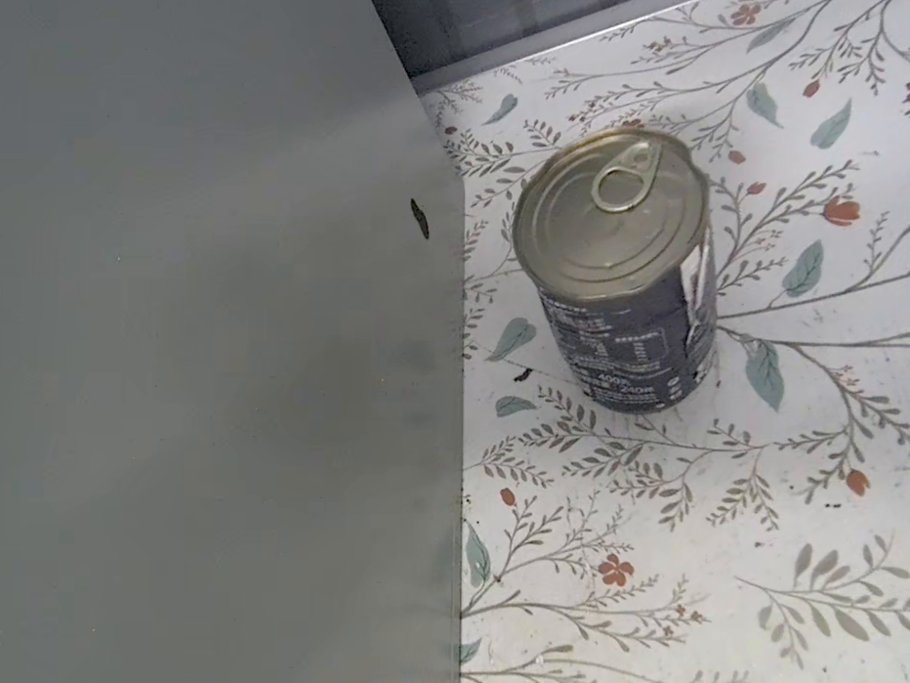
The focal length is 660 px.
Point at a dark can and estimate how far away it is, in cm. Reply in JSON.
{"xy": [611, 229], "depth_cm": 25.1}
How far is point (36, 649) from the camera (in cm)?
12.4
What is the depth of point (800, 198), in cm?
33.8
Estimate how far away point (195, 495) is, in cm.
16.9
